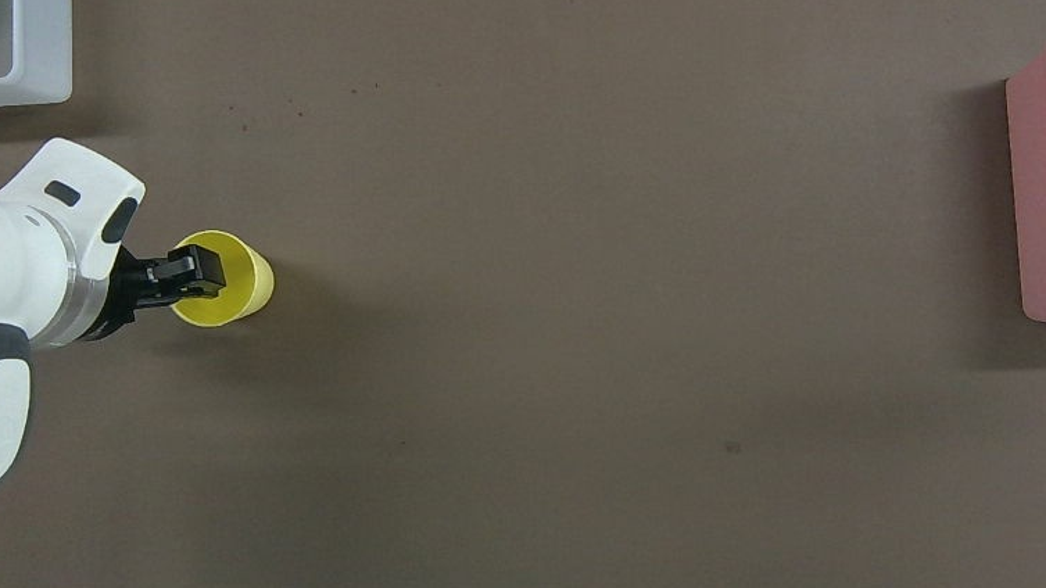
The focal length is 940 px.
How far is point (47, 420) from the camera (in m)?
0.832
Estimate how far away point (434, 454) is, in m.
0.838
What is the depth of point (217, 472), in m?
0.836
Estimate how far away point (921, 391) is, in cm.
84.3
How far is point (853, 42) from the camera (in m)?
0.872
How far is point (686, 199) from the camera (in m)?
0.852
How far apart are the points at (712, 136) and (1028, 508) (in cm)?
43.2
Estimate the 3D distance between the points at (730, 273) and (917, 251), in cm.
17.1
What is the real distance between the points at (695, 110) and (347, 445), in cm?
43.5
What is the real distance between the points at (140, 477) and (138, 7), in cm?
42.2
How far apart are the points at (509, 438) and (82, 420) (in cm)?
37.5
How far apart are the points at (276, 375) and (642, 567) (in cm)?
36.6
